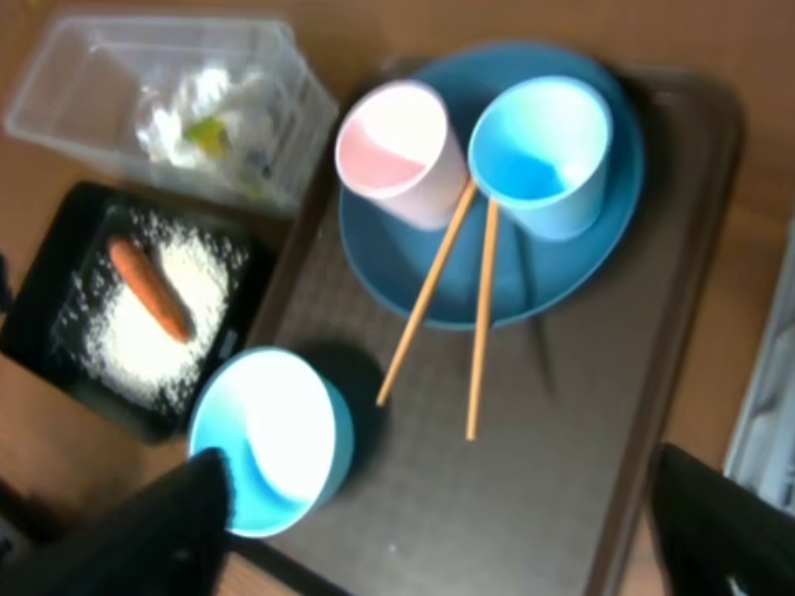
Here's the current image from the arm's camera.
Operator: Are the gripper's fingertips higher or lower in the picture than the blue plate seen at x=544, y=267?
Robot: lower
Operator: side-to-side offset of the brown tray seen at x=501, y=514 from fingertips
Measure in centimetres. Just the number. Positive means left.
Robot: -4.4
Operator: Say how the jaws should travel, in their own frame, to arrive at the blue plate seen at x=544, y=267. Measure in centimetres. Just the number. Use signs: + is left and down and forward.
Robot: [-7.5, 5.9, 25.9]
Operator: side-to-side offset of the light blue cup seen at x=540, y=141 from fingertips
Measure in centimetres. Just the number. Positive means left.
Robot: -6.7
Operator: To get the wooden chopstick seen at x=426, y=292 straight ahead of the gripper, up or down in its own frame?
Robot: down
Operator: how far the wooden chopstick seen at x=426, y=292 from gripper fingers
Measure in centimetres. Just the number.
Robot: 24.0
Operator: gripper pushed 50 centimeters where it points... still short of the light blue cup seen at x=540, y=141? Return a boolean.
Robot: false
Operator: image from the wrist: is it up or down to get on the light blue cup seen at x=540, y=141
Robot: up
